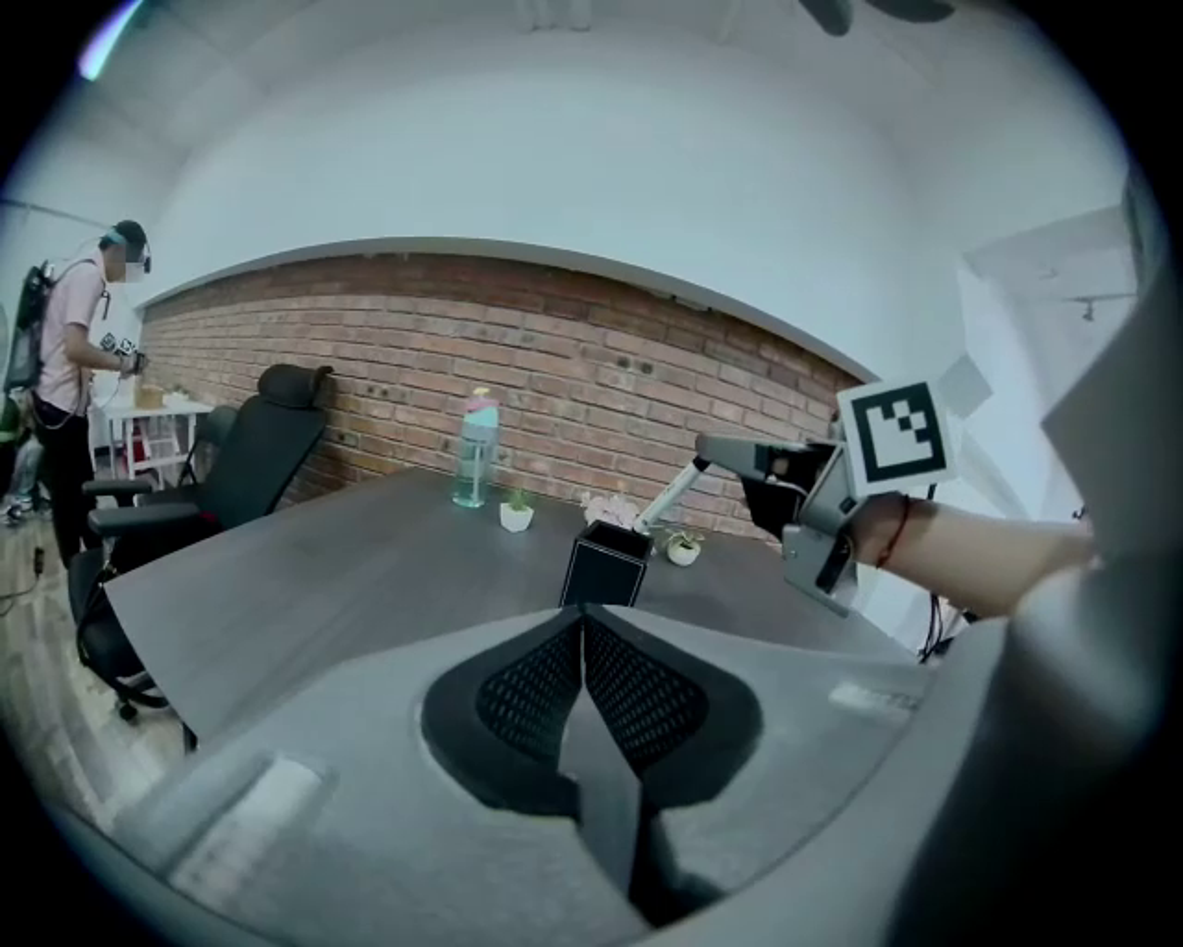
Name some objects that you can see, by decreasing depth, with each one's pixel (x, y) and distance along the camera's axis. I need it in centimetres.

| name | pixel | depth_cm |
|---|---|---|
| light blue water bottle | [477, 442] | 60.3 |
| small potted plant | [682, 548] | 57.9 |
| small potted plant | [516, 513] | 56.5 |
| black pen holder | [607, 565] | 31.4 |

